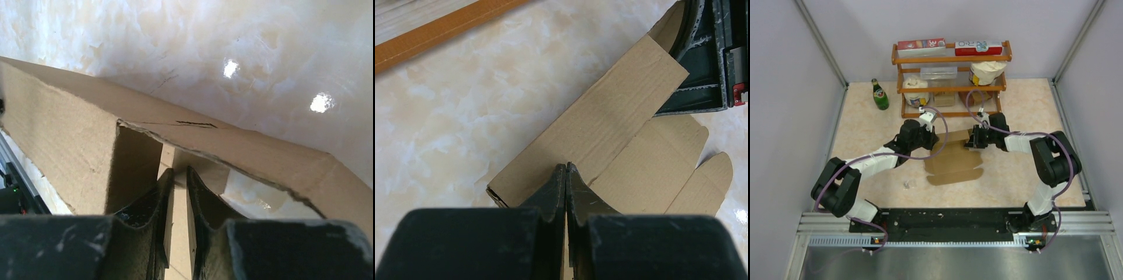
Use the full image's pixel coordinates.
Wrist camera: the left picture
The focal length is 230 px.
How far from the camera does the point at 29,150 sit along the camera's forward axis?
130 mm

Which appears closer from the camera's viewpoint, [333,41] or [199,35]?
[333,41]

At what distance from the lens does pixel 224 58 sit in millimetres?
144

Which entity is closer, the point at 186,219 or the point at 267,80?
the point at 267,80

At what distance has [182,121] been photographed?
0.107m

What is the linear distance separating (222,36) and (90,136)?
104 millimetres

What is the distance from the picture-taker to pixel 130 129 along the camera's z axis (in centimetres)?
8.1

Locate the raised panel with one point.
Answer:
(244, 149)

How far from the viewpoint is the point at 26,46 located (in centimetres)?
35.8

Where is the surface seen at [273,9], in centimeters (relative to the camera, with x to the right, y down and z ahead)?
(4.7, -7.1, 12.1)

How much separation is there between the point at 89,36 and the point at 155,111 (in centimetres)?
18.1

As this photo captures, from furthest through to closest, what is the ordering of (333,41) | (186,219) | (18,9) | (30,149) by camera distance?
(18,9), (186,219), (30,149), (333,41)

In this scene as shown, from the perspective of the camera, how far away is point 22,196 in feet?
1.530

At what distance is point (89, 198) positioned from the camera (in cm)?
8.9

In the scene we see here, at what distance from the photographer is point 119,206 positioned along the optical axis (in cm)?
9.2

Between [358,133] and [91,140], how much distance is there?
0.118 m

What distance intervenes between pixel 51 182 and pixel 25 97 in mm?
53

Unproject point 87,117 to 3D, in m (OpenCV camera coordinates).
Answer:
(-0.038, -0.009, 0.086)
